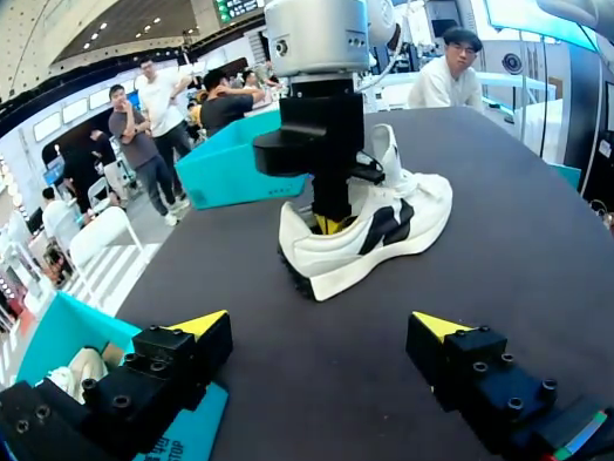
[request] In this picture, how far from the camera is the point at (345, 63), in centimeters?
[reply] 17.2 centimeters.
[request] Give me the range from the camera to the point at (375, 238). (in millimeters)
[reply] 296 millimeters.
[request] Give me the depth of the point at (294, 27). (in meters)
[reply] 0.153 meters.
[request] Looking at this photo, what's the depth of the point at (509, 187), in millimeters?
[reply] 370 millimeters.
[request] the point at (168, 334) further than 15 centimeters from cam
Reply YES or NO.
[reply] NO.
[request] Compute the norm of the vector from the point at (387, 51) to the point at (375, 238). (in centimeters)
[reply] 357.2 centimeters.
